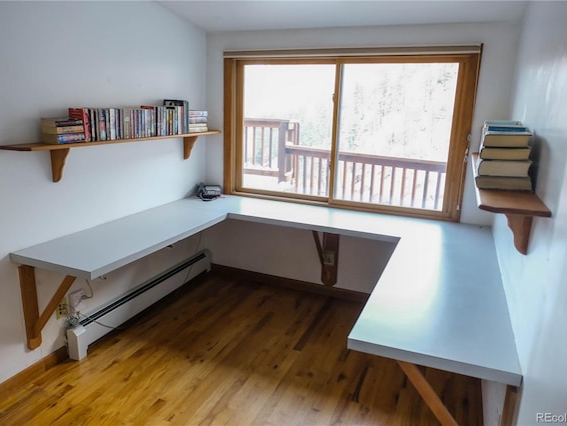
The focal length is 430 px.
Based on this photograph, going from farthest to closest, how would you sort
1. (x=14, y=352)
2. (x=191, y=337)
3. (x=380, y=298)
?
(x=191, y=337)
(x=14, y=352)
(x=380, y=298)

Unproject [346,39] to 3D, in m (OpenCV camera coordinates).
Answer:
(0.43, -1.18, 2.92)

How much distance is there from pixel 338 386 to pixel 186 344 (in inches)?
38.8

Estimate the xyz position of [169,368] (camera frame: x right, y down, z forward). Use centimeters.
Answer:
(-65, 89, 244)

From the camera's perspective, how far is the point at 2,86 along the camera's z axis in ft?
6.36

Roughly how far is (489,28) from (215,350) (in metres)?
2.58

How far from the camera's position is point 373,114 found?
9.96 ft

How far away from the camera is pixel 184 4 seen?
278 cm

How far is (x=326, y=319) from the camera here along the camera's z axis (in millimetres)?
3068

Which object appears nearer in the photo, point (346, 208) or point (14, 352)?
point (14, 352)

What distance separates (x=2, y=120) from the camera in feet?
6.43

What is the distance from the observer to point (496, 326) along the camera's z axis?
5.16ft

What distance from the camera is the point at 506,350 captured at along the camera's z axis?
1.42 meters

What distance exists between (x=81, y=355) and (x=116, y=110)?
4.66 feet

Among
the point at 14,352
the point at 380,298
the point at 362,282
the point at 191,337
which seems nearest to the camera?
the point at 380,298

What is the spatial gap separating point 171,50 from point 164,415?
7.57ft

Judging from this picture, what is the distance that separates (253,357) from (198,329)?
494 mm

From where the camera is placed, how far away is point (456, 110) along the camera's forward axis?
9.16ft

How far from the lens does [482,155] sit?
4.91ft

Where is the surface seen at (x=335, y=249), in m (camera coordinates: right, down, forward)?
(0.40, 0.28, 3.29)

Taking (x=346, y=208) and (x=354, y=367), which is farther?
(x=346, y=208)

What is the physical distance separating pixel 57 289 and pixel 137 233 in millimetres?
511

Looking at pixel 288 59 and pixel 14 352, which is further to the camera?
pixel 288 59
